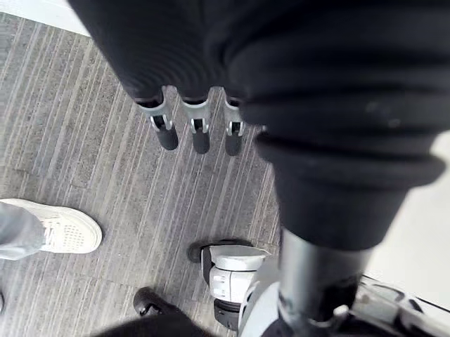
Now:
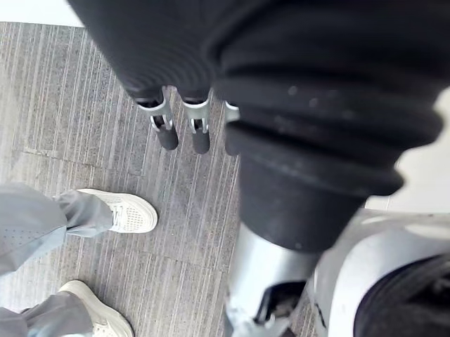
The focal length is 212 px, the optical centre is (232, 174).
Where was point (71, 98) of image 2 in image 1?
[9, 94]
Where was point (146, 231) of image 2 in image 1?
[87, 251]
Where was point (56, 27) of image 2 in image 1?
[2, 15]
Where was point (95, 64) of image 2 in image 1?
[45, 62]
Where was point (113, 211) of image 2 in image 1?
[47, 228]
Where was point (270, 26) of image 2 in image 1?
on the gripper
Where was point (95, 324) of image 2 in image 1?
out of view
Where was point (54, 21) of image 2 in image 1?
[3, 8]
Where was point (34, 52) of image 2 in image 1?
out of view
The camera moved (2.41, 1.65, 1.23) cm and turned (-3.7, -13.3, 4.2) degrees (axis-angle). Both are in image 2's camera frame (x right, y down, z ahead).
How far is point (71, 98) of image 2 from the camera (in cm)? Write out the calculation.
Same point in image 1: (9, 94)
Lens distortion: too large to triangulate
Estimated depth ≈ 56.0 cm
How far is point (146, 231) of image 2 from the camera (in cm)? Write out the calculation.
Same point in image 1: (87, 251)
Lens distortion: small
Without the rotation = (87, 251) rotated by (3.7, 13.3, -4.2) degrees = (157, 236)
Shift in x = 157 - 146 = 11 px
Pixels from centre = 157 - 232 = -75 px
Depth = (focal length * move right - pixels from centre * move ahead) / shift = (212 * 2.41 - (-75) * 1.23) / 11 = (510.92 - (-92.25)) / 11 = 603.17 / 11 = 54.8 cm
